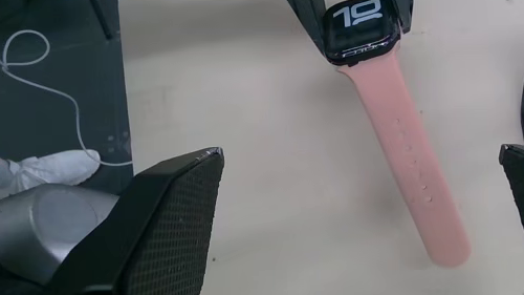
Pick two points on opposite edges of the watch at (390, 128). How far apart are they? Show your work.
Actual size ≈ 12.3 cm
Opposite edges: (350, 1), (432, 260)
Size in pixels = √((432 − 350)² + (260 − 1)²) = 272 px
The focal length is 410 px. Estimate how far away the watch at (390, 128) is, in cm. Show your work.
Distance = focal length × actual size ÷ size in pixels = 410 × 12.3 ÷ 272 = 18.5 cm
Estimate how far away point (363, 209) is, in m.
0.229
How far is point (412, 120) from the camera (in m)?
0.176
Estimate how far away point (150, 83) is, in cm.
29.3
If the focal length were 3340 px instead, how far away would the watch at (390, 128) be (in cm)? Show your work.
Distance = focal length × actual size ÷ size in pixels = 3340 × 12.3 ÷ 272 = 151.0 cm
